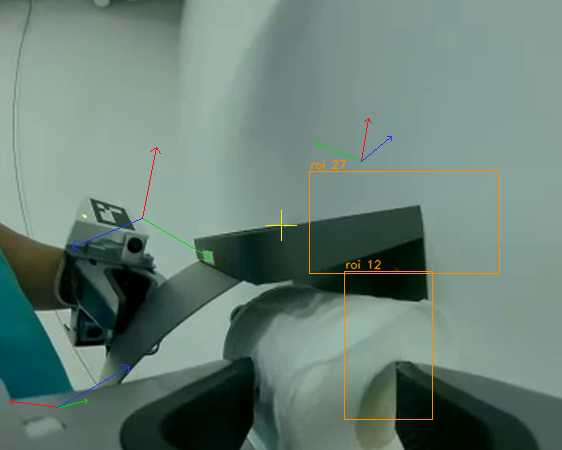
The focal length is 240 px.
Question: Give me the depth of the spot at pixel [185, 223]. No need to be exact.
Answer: approximately 113 cm

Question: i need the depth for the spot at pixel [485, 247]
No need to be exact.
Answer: approximately 10 cm

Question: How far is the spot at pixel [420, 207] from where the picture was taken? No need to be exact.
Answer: approximately 14 cm

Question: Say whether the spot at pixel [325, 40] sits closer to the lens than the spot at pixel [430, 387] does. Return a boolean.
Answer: false

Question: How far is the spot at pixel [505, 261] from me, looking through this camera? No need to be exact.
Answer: approximately 9 cm

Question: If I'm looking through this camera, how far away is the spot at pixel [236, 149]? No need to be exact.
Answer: approximately 43 cm

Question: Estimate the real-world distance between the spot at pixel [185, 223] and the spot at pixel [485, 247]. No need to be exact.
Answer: approximately 118 cm

